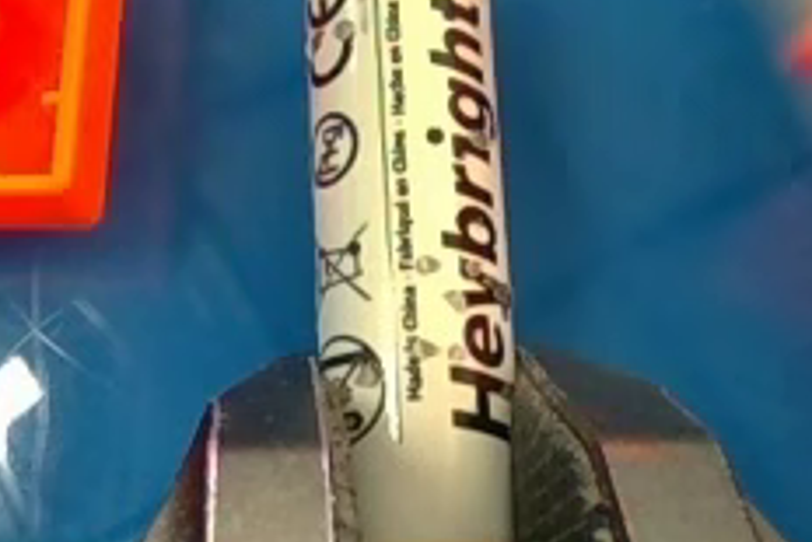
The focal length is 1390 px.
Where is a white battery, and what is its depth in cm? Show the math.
Position in the image: (407, 211)
Endpoints: (315, 247), (504, 239)
Apparent span = √((504 − 315)² + (247 − 239)²) = 189 px
Real span ≈ 1.4 cm
Depth = focal length × real span / apparent span = 1390 × 1.4 / 189 = 10.3 cm
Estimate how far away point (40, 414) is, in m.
0.119
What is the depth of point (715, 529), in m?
0.073
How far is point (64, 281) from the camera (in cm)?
12.2
